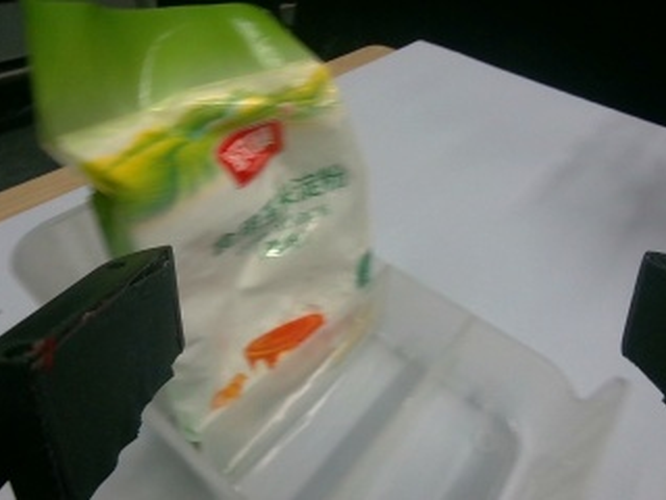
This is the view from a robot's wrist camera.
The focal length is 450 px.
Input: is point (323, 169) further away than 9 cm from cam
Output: Yes.
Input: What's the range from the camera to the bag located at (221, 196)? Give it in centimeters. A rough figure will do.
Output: Roughly 16 cm.
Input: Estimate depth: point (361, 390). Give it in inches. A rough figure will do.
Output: About 10 in.
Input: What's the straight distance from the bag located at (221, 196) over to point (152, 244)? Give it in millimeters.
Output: 30 mm
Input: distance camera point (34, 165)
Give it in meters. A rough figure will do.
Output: I'd say 1.47 m.
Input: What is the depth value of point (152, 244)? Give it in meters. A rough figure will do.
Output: Somewhere near 0.14 m.
